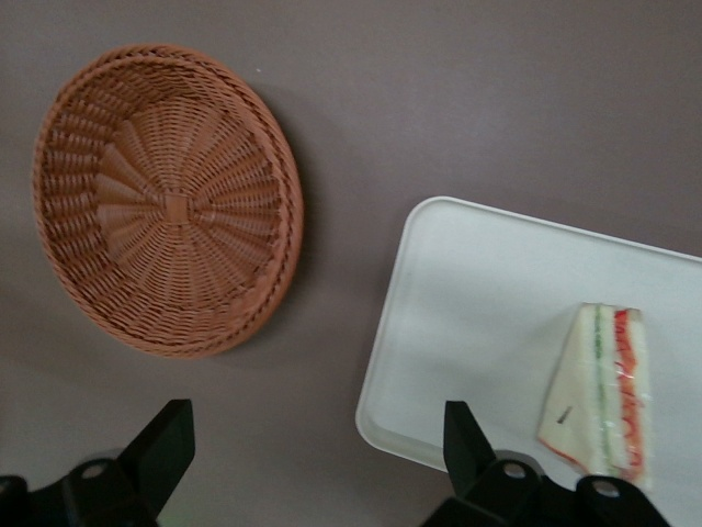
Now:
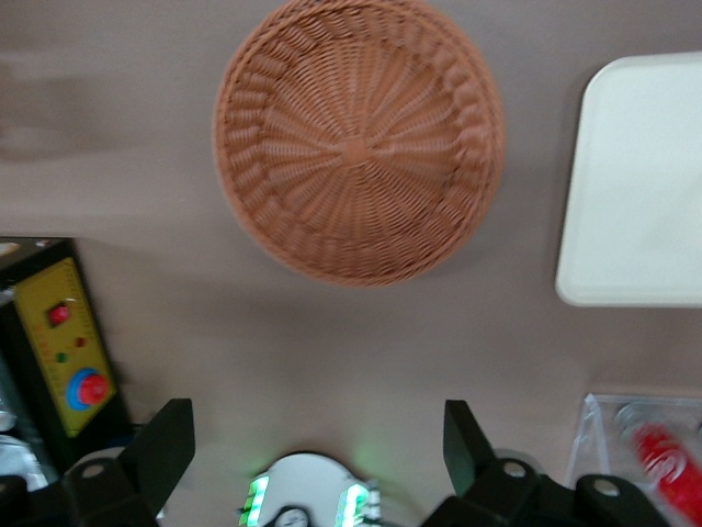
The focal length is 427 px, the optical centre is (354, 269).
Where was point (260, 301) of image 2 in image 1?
[65, 335]
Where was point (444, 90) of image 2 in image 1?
[271, 176]
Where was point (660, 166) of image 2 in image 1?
[477, 318]
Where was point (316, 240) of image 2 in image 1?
[122, 288]
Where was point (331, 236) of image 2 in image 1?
[141, 289]
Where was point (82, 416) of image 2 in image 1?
out of view
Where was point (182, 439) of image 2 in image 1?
on the gripper
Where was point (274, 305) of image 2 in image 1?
[77, 345]
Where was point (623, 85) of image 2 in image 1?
[447, 223]
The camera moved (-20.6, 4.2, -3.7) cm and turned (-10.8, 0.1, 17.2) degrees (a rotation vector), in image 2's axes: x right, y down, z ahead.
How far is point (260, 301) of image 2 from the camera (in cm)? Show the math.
Same point in image 1: (65, 335)
Lens distortion: small
With the camera's turn undone = (65, 335) rotated by (10.8, -0.1, -17.2) degrees = (92, 335)
Shift in x = 92 − 260 = -168 px
Pixels from centre = 92 − 354 = -262 px
Depth = (focal length × move right − pixels from centre × move ahead) / shift = (427 × (-20.6) − (-262) × (-3.7)) / (-168) = (-8796.2 − 969.4) / (-168) = -9765.6 / (-168) = 58.1 cm
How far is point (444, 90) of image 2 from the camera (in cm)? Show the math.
Same point in image 1: (271, 176)
Lens distortion: small
With the camera's turn undone = (271, 176) rotated by (10.8, -0.1, -17.2) degrees = (228, 120)
Shift in x = 228 − 444 = -216 px
Pixels from centre = 228 − 354 = -126 px
Depth = (focal length × move right − pixels from centre × move ahead) / shift = (427 × (-20.6) − (-126) × (-3.7)) / (-216) = (-8796.2 − 466.2) / (-216) = -9262.4 / (-216) = 42.9 cm
